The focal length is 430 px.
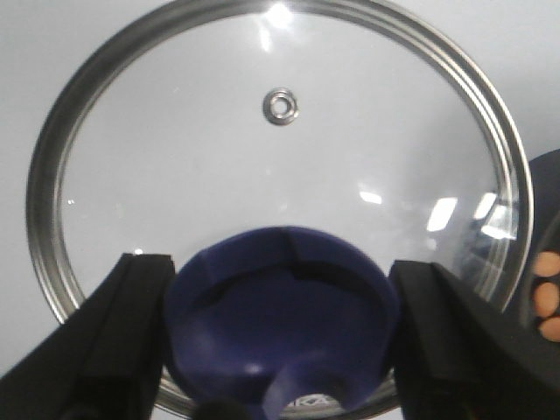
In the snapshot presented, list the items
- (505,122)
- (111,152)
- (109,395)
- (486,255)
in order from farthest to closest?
(111,152), (486,255), (505,122), (109,395)

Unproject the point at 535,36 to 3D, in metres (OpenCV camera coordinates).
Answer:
(0.173, -0.105, 0.293)

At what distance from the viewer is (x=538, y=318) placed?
29.5cm

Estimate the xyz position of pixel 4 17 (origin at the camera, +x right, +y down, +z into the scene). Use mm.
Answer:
(-177, -111, 276)

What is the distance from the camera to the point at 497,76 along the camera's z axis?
0.297 m

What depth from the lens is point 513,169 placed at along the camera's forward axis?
15.7 cm

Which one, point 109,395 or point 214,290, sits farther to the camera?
point 214,290

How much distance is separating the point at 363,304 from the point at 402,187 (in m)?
0.203

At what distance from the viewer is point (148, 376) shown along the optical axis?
8.3cm

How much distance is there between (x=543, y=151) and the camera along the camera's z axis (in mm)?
301

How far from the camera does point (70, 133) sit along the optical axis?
0.481 feet

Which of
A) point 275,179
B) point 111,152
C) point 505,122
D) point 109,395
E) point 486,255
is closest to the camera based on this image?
point 109,395

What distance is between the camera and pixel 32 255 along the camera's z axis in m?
0.152

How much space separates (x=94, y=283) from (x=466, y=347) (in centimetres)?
23.8

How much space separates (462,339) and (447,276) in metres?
0.017

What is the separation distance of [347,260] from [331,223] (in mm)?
202

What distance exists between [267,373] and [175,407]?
84 millimetres

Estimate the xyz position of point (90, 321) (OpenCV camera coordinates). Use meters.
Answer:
(-0.036, 0.025, 0.083)

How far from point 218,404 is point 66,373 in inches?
1.03

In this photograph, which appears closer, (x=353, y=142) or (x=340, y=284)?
(x=340, y=284)

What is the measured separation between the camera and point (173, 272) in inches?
4.09

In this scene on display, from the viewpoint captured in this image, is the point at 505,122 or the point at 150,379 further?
the point at 505,122

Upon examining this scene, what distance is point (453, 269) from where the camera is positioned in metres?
0.237
